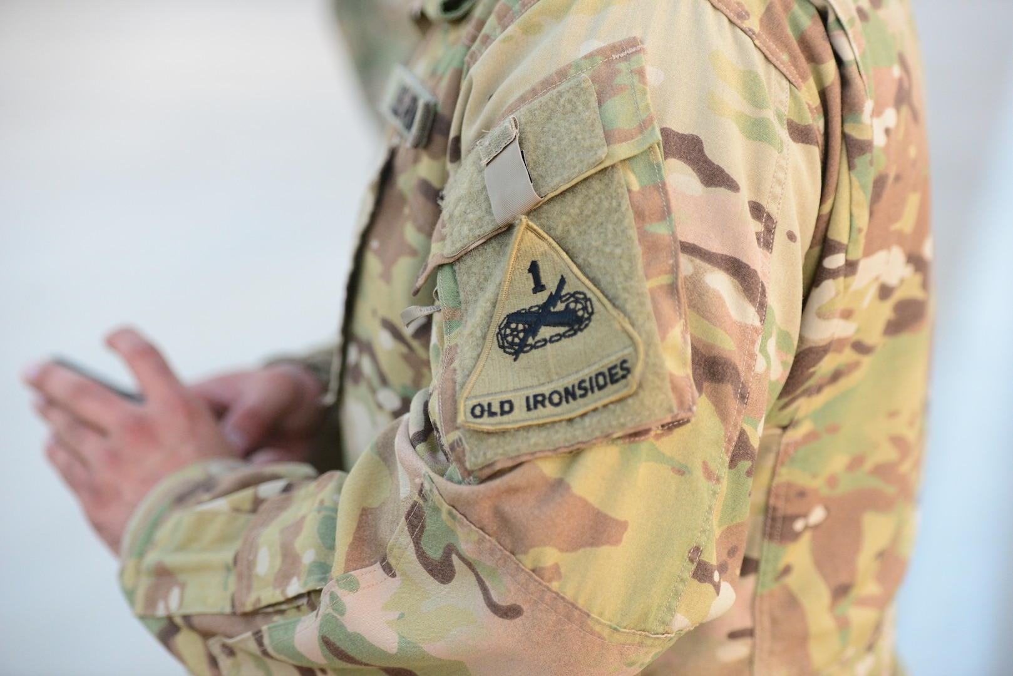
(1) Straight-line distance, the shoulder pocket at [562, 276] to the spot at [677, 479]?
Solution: In the real scene, the shoulder pocket at [562, 276] and the spot at [677, 479] are separated by 10.5 cm, point to point.
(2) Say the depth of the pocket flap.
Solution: The scene depth at the pocket flap is 49.9 cm.
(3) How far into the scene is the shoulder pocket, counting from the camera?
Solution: The image puts the shoulder pocket at a depth of 48.7 cm.
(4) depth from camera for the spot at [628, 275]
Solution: From the viewpoint of this photo, the spot at [628, 275] is 47.2 cm away.
